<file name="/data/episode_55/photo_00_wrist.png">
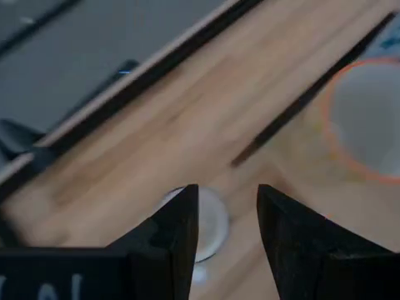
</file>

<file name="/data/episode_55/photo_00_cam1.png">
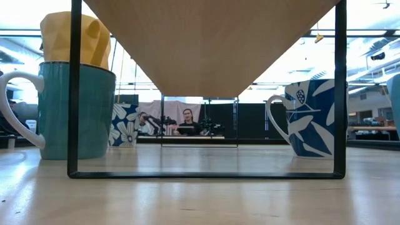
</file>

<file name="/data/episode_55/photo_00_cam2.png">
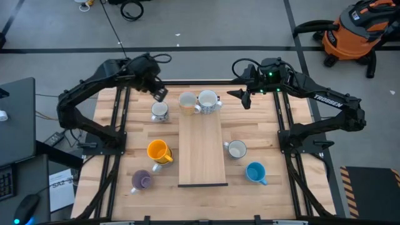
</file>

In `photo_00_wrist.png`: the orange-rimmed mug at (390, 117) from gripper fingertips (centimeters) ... 13.8
